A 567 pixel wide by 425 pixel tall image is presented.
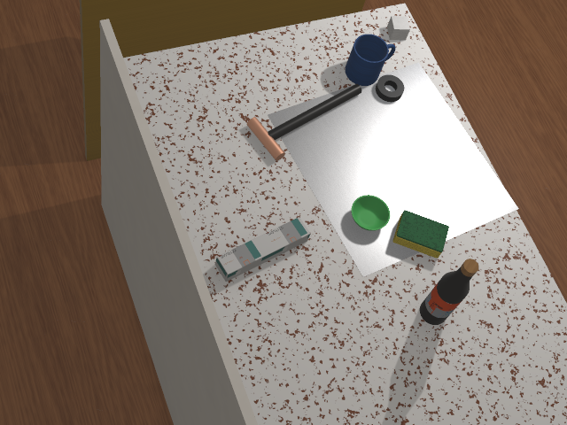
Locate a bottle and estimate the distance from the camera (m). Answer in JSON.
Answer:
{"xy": [448, 293], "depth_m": 1.784}

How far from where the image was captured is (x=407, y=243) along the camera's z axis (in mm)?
1966

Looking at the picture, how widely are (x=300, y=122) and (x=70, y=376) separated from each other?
0.961 metres

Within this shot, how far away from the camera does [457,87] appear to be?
3.140 meters

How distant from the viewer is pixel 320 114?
2096mm

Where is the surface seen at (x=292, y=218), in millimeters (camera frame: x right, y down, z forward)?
(20, 12, 1971)

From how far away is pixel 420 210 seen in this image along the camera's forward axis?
6.680 feet

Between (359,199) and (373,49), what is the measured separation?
1.337 ft

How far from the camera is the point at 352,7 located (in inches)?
100.78

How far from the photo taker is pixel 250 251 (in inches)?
73.78

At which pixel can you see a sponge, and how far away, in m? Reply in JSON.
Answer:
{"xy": [421, 234], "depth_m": 1.965}

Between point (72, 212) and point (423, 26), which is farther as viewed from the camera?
point (423, 26)

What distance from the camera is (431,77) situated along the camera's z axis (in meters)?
2.224

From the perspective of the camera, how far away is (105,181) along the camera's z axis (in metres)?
2.491

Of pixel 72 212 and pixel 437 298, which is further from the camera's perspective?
pixel 72 212

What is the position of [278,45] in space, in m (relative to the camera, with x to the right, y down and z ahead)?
(-0.012, -0.402, 2.190)

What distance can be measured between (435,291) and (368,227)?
23.5cm

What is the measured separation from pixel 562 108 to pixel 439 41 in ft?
1.596

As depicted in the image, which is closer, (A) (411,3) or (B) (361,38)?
(B) (361,38)
